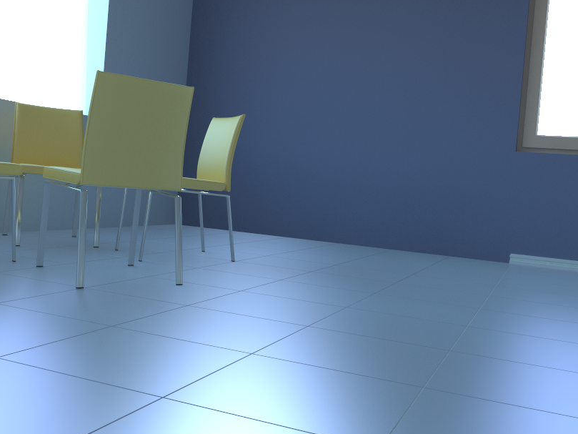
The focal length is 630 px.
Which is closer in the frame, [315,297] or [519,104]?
[315,297]

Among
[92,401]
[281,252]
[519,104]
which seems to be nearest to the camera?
[92,401]

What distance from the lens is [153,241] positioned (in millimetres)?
3631

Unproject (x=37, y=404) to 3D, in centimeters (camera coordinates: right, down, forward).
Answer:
(-41, 30, 104)

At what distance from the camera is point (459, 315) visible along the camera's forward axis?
83.0 inches

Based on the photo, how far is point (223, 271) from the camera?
2.68 m

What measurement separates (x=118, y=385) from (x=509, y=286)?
2.22m

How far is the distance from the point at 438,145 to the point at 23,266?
2769 millimetres

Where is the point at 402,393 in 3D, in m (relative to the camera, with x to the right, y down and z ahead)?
(0.22, 0.34, 1.24)

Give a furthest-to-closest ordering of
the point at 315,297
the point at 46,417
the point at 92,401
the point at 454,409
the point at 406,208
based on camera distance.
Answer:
the point at 406,208 > the point at 315,297 > the point at 454,409 > the point at 92,401 > the point at 46,417

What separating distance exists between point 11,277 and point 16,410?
1243mm

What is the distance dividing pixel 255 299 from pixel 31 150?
1825mm

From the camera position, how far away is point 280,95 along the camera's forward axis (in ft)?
15.2

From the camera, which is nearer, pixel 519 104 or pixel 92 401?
pixel 92 401

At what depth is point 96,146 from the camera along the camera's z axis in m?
2.07

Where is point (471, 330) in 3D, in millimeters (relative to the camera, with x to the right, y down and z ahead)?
(542, 336, 1884)

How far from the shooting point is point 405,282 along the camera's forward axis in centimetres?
280

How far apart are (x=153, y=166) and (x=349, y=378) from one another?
1.17 meters

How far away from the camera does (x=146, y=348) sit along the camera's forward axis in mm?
1416

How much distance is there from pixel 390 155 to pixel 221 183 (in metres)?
1.73

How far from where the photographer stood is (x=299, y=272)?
9.34 feet

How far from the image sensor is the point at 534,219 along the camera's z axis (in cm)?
398

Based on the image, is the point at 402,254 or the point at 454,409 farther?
the point at 402,254
